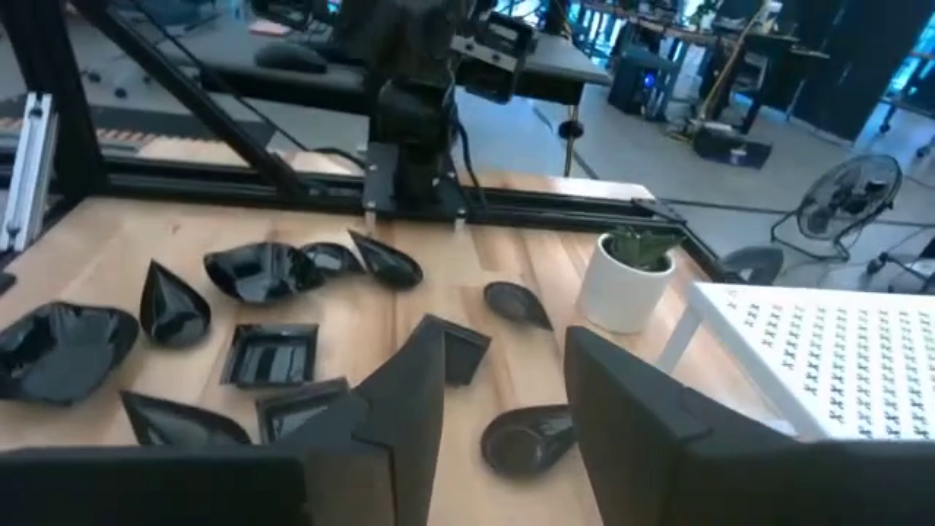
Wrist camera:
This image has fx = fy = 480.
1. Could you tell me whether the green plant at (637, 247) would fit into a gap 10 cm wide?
yes
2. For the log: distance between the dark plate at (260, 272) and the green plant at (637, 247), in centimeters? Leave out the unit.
34.7
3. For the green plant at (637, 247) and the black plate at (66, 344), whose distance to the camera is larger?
green plant
